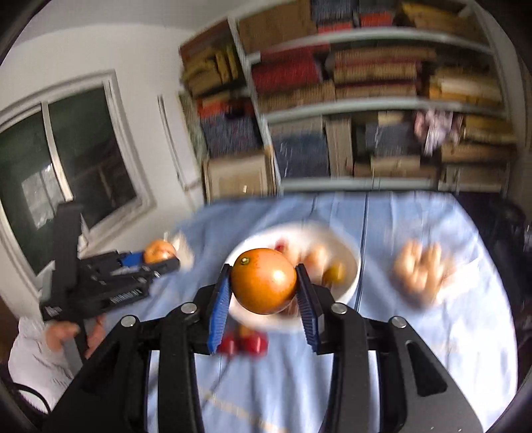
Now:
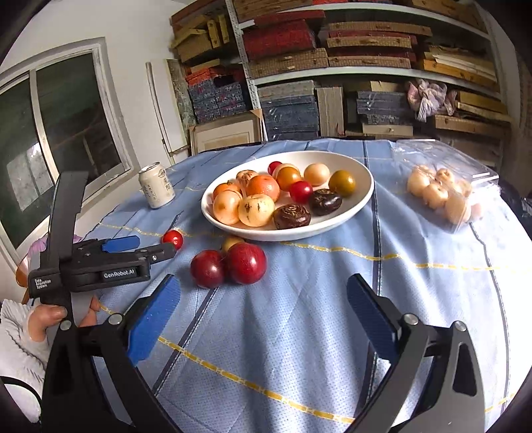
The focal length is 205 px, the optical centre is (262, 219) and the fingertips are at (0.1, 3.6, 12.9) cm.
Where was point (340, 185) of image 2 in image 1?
[331, 274]
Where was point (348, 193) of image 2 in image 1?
[337, 281]
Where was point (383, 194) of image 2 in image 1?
[371, 276]
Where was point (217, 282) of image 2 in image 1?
[233, 352]
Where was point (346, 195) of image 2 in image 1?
[336, 283]
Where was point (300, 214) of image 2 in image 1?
[295, 307]
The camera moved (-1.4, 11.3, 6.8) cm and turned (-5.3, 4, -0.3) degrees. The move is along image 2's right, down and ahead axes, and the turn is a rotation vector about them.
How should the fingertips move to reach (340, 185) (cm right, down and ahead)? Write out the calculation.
Match in image 1: (331, 274)
Lens distortion: too large to triangulate
Estimated depth ~ 25.9 cm
Right of the camera ~ 10.4 cm
Down from the camera ~ -4.5 cm
Offset = (right, down, depth) - fingertips = (10.4, -4.5, 25.9) - (0.1, 3.6, 12.9) = (10.3, -8.1, 13.0) cm
Between the fingers? no
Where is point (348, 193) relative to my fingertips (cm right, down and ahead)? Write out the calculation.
Match in image 1: (337, 281)
Lens distortion: too large to triangulate
Estimated depth ~ 25.9 cm
Right of the camera ~ 11.7 cm
Down from the camera ~ -3.5 cm
Offset = (right, down, depth) - fingertips = (11.7, -3.5, 25.9) - (0.1, 3.6, 12.9) = (11.6, -7.1, 13.0) cm
Between the fingers? no
